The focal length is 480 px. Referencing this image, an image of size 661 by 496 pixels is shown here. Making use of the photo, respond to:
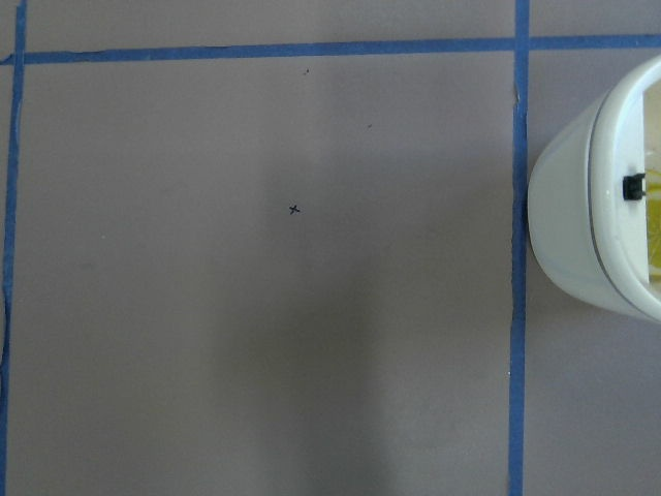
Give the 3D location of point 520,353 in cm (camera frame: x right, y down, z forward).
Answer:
(13.6, 7.8, 34.6)

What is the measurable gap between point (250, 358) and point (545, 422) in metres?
0.221

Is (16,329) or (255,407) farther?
(16,329)

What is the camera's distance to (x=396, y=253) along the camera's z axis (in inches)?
14.05

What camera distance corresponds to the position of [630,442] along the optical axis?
33.6 centimetres

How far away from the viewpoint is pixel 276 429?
363 mm

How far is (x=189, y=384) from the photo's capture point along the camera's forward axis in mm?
372

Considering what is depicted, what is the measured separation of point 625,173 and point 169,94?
321 millimetres

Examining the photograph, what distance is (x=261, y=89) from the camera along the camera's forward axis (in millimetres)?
371

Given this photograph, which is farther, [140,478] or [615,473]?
[140,478]

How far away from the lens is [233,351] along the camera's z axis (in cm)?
36.9

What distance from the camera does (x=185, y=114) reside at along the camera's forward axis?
0.378 metres

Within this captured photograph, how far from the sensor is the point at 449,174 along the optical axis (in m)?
0.354

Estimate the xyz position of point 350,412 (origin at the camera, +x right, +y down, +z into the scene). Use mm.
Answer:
(14, 125, 358)

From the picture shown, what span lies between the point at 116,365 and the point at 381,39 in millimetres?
327

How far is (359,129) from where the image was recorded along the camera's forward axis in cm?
36.2

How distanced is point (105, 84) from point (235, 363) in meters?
0.247

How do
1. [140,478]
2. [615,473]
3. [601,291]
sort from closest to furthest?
1. [601,291]
2. [615,473]
3. [140,478]

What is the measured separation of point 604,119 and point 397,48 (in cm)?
18.8

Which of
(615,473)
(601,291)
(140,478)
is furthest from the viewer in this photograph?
(140,478)

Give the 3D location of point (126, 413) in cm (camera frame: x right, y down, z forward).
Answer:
(-16.2, 13.2, 37.7)

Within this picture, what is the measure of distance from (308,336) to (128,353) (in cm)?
14.5

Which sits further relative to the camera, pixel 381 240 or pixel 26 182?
pixel 26 182
